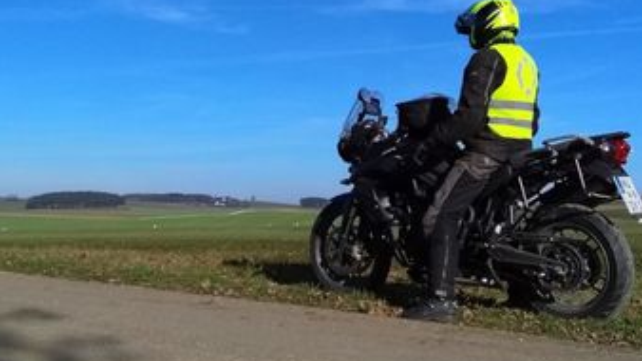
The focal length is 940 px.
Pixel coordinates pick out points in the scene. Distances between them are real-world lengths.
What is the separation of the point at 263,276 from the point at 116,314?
3.23 m

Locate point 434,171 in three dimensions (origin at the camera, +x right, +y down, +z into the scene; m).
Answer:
(1.00, -0.08, 8.32)

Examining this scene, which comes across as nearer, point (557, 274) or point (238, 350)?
point (238, 350)

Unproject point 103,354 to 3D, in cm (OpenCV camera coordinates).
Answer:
(-128, 102, 560)

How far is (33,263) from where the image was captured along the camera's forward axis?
1169 centimetres

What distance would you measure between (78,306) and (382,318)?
7.78 feet

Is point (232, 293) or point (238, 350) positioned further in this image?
point (232, 293)

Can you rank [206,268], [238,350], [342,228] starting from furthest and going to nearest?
[206,268] → [342,228] → [238,350]

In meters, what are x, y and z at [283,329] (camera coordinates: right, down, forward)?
(-0.25, 1.01, 6.45)

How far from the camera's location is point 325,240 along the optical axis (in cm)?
928

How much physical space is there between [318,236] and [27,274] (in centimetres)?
329

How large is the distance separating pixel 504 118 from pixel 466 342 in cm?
215

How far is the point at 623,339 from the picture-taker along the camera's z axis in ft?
21.1

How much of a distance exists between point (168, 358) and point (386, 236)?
3543mm

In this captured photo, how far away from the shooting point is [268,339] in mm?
6072

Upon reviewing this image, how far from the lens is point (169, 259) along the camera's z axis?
13.0 metres

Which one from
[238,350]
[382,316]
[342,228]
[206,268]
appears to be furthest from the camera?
[206,268]

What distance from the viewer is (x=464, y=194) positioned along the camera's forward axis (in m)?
7.57

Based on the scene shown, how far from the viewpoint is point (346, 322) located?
22.5 feet

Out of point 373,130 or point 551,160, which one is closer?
point 551,160

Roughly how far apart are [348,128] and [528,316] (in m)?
3.14

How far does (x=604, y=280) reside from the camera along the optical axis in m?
7.21

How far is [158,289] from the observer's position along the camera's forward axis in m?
8.78
